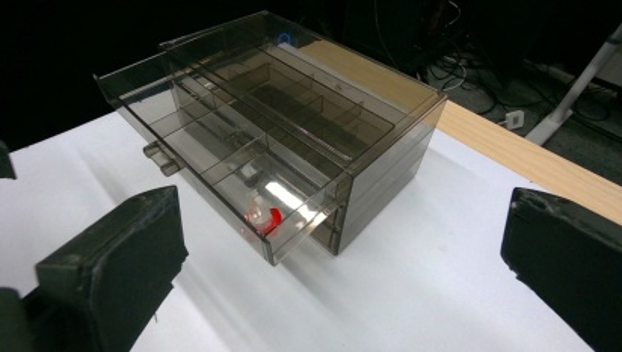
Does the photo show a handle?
yes
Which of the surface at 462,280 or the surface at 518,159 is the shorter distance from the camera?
Closer: the surface at 462,280
